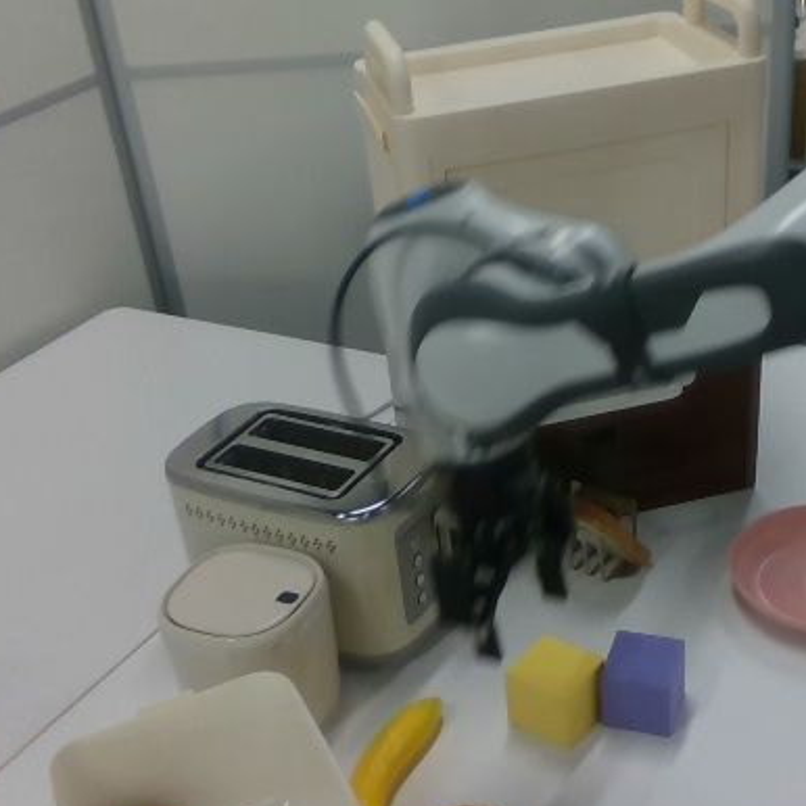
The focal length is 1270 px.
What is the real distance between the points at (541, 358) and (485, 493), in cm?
20.6
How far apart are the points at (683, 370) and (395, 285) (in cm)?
23.1
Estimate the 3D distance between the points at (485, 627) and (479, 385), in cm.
26.7
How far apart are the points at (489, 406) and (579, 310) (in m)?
0.080
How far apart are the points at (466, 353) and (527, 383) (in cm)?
3.8
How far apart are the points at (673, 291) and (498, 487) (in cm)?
26.8
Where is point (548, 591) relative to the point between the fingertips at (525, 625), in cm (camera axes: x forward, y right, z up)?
3.1, 1.9, 2.3
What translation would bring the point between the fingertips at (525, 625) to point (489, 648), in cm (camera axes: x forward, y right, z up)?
-4.6, -2.8, -1.1
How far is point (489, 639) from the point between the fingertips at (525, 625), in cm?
5.5
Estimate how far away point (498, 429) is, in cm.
73.9
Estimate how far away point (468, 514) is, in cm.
90.1
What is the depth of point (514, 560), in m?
0.942
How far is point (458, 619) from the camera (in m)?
0.911
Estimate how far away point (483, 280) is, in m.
0.724
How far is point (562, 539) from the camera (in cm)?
98.8
